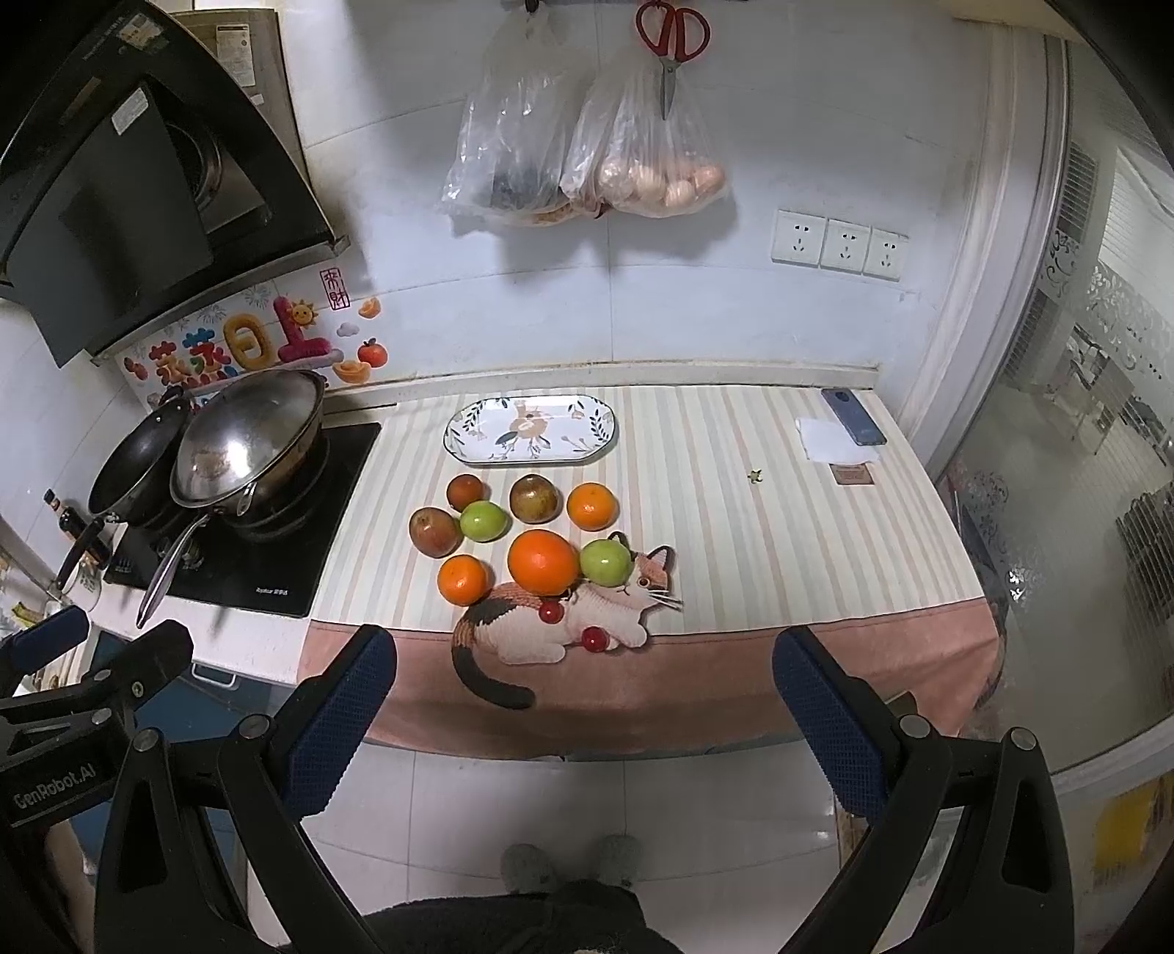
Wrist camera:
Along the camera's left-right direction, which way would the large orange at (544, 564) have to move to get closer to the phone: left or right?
right

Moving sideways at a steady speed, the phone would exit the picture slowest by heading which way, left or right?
left

